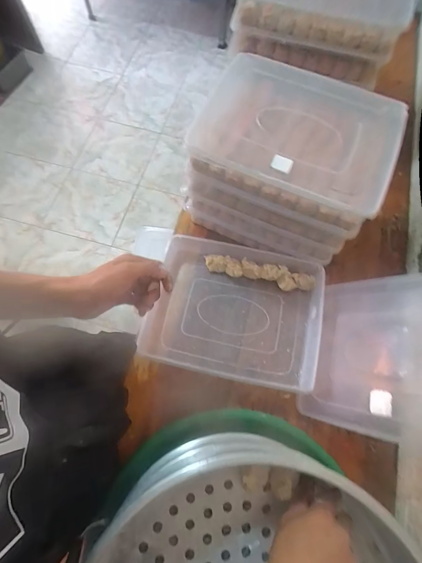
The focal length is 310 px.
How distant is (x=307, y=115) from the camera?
1.998ft

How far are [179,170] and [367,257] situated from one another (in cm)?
121.2

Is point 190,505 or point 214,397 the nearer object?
point 190,505

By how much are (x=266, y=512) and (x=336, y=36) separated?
33.95 inches

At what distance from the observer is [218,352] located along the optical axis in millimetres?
674

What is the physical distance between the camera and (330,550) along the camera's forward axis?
0.329 m

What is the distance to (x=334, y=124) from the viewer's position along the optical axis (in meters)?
0.600

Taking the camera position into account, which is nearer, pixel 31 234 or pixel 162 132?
pixel 31 234

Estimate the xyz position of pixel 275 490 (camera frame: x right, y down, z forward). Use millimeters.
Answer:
(87, 280, 413)

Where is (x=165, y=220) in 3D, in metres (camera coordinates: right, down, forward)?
(-0.243, -0.326, 1.636)

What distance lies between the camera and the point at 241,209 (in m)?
0.633

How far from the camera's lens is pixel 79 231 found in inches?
63.89

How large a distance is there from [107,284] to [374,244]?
686 millimetres

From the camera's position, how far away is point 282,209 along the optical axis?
58.8 centimetres

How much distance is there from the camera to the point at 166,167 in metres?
1.745

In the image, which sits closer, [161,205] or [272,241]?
[272,241]

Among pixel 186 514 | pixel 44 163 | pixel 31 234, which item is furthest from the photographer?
pixel 44 163

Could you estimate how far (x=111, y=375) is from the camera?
52.3 cm

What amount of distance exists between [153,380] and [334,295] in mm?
438

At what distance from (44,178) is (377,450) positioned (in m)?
2.016

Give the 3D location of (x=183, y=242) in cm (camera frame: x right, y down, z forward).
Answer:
(-6.6, -9.2, 72.7)

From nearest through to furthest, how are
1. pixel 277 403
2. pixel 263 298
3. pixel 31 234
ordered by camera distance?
pixel 277 403 → pixel 263 298 → pixel 31 234

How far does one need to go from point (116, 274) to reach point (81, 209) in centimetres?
145.0
